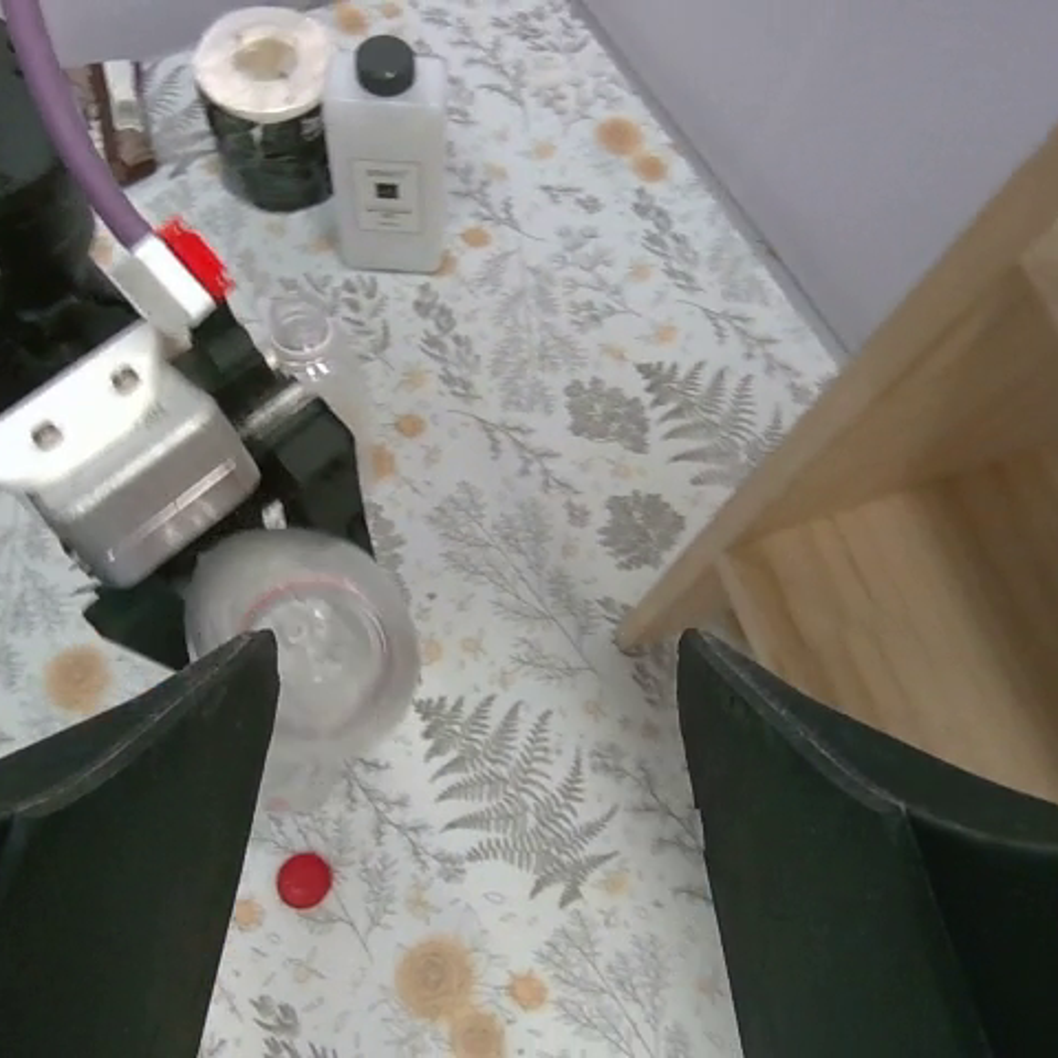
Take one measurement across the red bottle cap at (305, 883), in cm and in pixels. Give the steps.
Actual size ≈ 3.1 cm
Opposite edges: (305, 854), (305, 909)
Size in pixels = 909 − 854 = 55 px
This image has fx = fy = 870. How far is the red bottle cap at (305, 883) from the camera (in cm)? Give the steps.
Depth = focal length × actual size ÷ size in pixels = 870 × 3.1 ÷ 55 = 49.0 cm
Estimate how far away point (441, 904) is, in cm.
52.1
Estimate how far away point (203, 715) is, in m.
0.111
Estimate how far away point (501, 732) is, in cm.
55.7
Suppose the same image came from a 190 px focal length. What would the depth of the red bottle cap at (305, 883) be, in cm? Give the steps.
Depth = focal length × actual size ÷ size in pixels = 190 × 3.1 ÷ 55 = 10.7 cm
